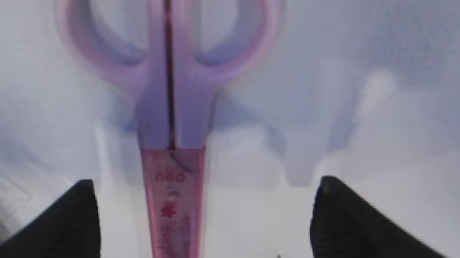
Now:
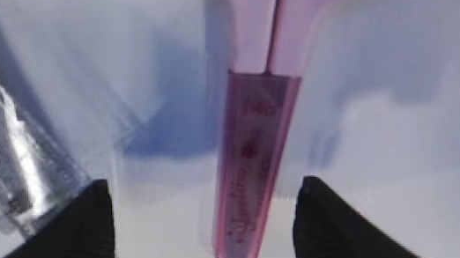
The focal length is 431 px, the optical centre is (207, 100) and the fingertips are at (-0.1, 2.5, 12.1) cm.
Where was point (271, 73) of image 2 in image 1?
[176, 147]
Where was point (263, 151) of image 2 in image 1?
[182, 210]
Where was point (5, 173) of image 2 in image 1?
out of view
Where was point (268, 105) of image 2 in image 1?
[178, 173]
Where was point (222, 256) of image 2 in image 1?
out of view
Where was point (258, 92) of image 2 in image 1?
[166, 164]
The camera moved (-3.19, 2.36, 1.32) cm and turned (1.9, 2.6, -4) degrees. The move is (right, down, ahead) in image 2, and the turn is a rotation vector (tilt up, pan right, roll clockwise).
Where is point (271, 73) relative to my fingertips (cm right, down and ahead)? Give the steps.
Same point in image 1: (176, 147)
Lens distortion: small
Without the rotation = (176, 147) rotated by (-1.9, -2.6, 4) degrees = (152, 159)
Shift in x = 152 − 271 = -119 px
Pixels from centre = 152 − 207 = -55 px
Depth = (focal length × move right − pixels from centre × move ahead) ÷ shift = (431 × (-3.19) − (-55) × 1.32) ÷ (-119) = (-1374.89 − (-72.6)) ÷ (-119) = -1302.29 ÷ (-119) = 10.9 cm
Right of the camera = (x − centre x) × depth ÷ focal length = (271 − 207) × 10.9 ÷ 431 = 1.6 cm
Down from the camera = (y − centre y) × depth ÷ focal length = (73 − 100) × 10.9 ÷ 431 = -0.7 cm
Offset = (right, down, depth) − fingertips = (1.6, -0.7, 10.9) − (-0.1, 2.5, 12.1) = (1.7, -3.2, -1.2) cm
Would closing now pinch that exact spot? no
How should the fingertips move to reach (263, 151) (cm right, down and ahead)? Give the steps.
Same point in image 1: (182, 210)
Lens distortion: small
Without the rotation = (182, 210) rotated by (-1.9, -2.6, 4) degrees = (154, 223)
Shift in x = 154 − 263 = -109 px
Pixels from centre = 154 − 207 = -53 px
Depth = (focal length × move right − pixels from centre × move ahead) ÷ shift = (431 × (-3.19) − (-53) × 1.32) ÷ (-109) = (-1374.89 − (-69.96)) ÷ (-109) = -1304.93 ÷ (-109) = 12.0 cm
Right of the camera = (x − centre x) × depth ÷ focal length = (263 − 207) × 12.0 ÷ 431 = 1.6 cm
Down from the camera = (y − centre y) × depth ÷ focal length = (151 − 100) × 12.0 ÷ 431 = 1.4 cm
Offset = (right, down, depth) − fingertips = (1.6, 1.4, 12.0) − (-0.1, 2.5, 12.1) = (1.7, -1.1, -0.1) cm
Would closing now pinch that exact spot? maybe
